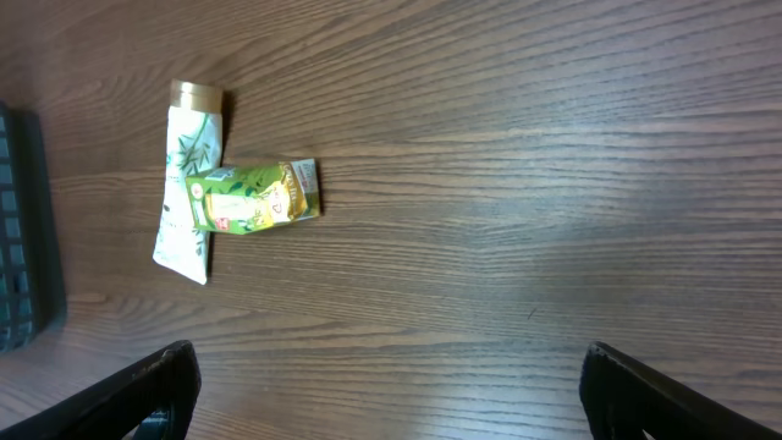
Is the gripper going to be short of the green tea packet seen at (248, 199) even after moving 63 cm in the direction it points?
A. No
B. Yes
A
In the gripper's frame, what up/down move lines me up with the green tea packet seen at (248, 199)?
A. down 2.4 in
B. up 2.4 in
A
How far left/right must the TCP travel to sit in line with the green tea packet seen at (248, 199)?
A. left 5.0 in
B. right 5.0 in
A
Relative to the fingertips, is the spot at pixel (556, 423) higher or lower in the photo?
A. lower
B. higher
A
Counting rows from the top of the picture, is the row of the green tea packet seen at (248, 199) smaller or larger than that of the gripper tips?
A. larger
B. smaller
B
